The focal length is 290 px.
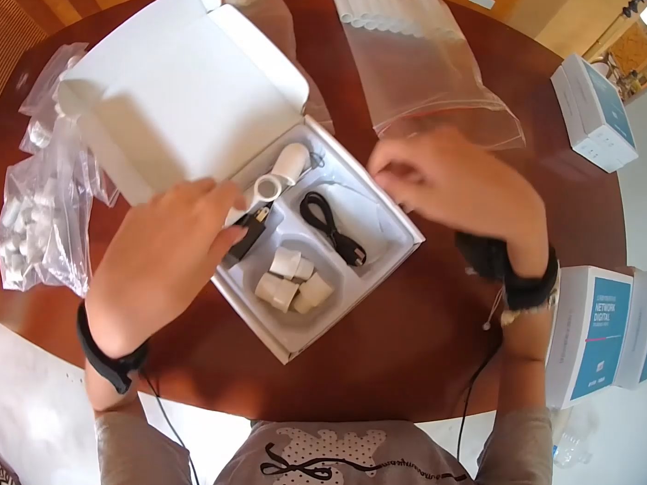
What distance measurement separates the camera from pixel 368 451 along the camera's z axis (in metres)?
0.213

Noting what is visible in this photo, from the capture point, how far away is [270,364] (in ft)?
0.986

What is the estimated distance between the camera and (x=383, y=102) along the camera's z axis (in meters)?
0.281

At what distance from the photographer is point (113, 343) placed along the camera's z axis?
0.115 metres

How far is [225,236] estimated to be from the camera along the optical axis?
192 millimetres

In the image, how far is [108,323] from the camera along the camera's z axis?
113 millimetres

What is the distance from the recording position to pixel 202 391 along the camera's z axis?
28.3cm

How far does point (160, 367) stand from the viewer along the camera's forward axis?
27.4 centimetres

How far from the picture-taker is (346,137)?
31.7 cm
